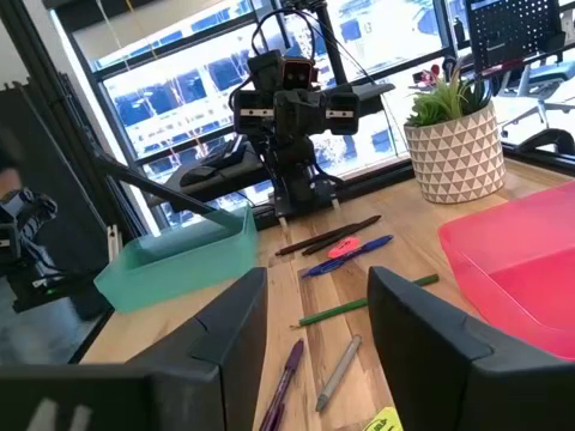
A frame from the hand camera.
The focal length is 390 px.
Question: Would you say the end effector should go up or down, in its camera view, to point directly at the purple pen at pixel [292, 364]?
(A) down
(B) up
Answer: (A) down

Question: Which way is the purple pen at pixel [292, 364] from the fingertips, left or right, and how far?
Answer: 0.4 centimeters left

Question: How much approach distance remains between the fingertips and the purple pen at pixel [292, 364]?
(A) 20.3 centimeters
(B) 10.0 centimeters
Answer: (A) 20.3 centimeters

